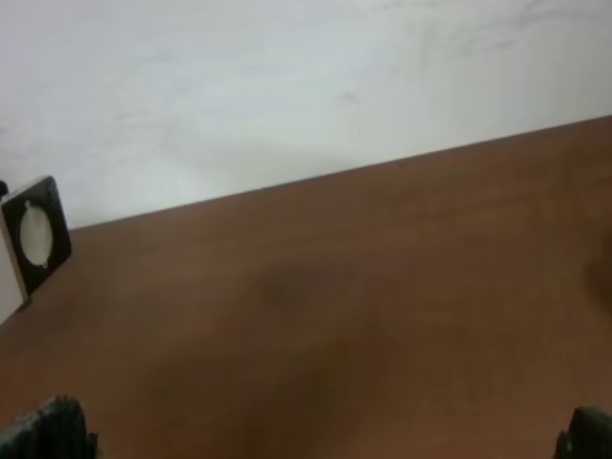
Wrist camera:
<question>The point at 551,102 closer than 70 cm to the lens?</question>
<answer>Yes</answer>
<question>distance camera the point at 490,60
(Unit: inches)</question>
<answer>20.4</answer>
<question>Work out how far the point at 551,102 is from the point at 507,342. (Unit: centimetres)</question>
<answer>29.6</answer>
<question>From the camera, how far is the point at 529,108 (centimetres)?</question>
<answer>55.2</answer>
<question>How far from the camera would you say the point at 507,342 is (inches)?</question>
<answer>15.5</answer>
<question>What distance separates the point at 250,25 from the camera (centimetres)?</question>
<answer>52.3</answer>
